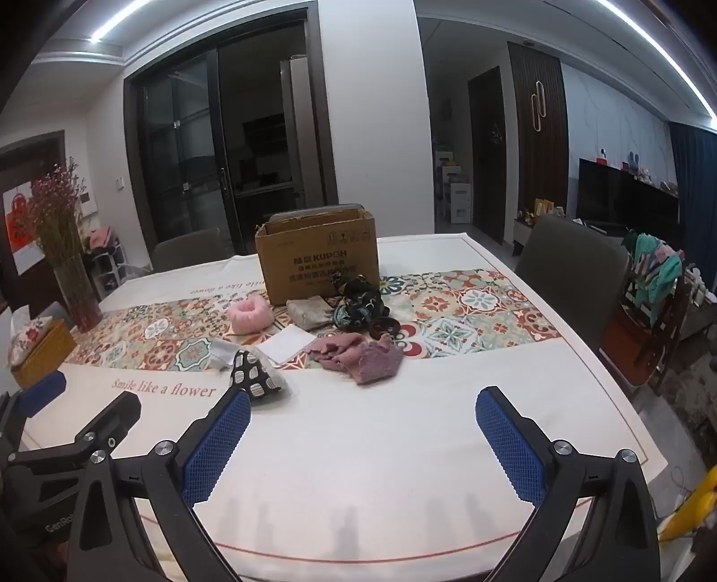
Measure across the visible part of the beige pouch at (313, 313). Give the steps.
True span ≈ 8.1 cm
Edges: (289, 317), (333, 310)
Span in pixels = √((333 - 289)² + (317 - 310)²) = 45 px
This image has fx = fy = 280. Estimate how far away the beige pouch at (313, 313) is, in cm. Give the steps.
Depth = focal length · true span / span in pixels = 280 · 8.1 / 45 = 50.4 cm
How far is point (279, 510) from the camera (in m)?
0.211
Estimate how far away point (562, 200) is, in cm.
220.8
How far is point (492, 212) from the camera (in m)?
2.976
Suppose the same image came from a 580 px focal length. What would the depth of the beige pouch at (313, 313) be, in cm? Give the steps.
Depth = focal length · true span / span in pixels = 580 · 8.1 / 45 = 104.4 cm
